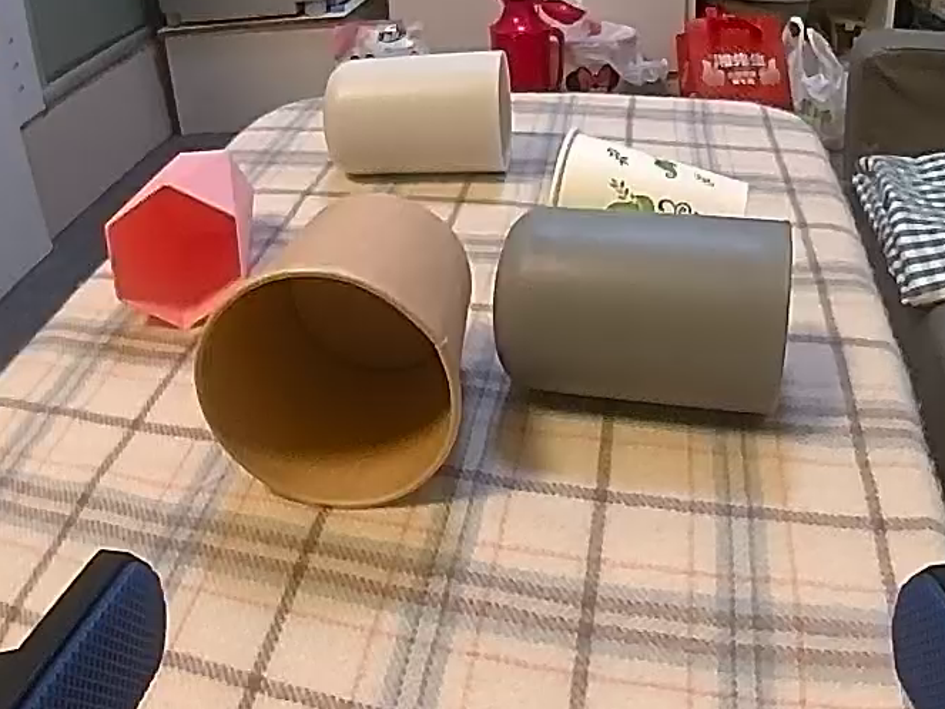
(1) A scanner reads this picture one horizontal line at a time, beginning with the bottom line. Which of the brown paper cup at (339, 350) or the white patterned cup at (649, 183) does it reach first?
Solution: the brown paper cup
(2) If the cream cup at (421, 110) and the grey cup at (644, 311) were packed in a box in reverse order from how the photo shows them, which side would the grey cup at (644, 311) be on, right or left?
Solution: left
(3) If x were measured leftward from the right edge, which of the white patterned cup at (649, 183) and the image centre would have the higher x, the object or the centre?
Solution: the centre
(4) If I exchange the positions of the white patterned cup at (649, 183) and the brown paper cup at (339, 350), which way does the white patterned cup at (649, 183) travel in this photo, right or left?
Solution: left
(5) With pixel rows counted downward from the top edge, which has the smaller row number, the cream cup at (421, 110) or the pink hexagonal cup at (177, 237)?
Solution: the cream cup
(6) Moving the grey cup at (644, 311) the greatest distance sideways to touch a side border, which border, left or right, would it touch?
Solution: left
